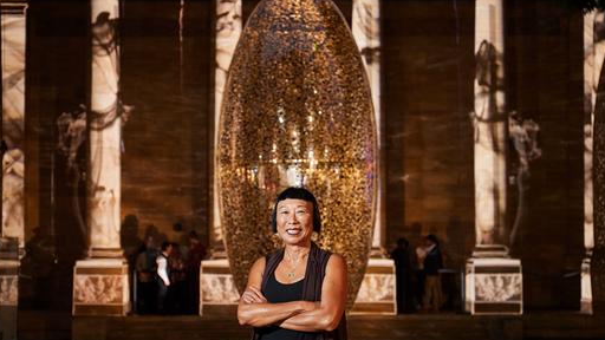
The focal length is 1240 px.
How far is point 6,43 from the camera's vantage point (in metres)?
26.8

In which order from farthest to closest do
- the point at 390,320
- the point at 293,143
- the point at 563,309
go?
the point at 563,309 > the point at 390,320 > the point at 293,143

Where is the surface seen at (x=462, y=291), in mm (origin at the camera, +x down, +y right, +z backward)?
(2592, 3427, -26565)

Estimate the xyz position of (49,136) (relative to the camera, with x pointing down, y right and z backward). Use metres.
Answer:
(-0.78, -5.90, -28.93)

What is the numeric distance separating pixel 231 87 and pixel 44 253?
49.0 feet

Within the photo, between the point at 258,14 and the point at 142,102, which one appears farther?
the point at 142,102

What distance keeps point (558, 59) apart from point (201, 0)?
8.46 metres

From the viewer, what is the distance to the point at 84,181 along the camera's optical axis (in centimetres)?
2888

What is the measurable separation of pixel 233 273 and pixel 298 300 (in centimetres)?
782

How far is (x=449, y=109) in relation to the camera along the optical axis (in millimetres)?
29259

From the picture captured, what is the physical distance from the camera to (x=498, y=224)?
25.6 metres

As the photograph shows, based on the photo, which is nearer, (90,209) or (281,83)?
(281,83)

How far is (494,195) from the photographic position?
83.8 ft

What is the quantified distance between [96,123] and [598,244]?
1035 cm

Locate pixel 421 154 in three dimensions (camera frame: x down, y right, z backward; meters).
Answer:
(-0.37, 2.79, -29.18)

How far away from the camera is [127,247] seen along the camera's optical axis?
2863cm

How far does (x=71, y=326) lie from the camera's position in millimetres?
22803

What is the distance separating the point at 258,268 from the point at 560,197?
74.8 ft

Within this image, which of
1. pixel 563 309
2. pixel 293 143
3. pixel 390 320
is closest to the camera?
pixel 293 143

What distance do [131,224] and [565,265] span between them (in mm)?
10042

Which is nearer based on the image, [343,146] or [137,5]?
[343,146]

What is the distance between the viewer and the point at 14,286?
15479 millimetres

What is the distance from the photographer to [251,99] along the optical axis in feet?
47.4
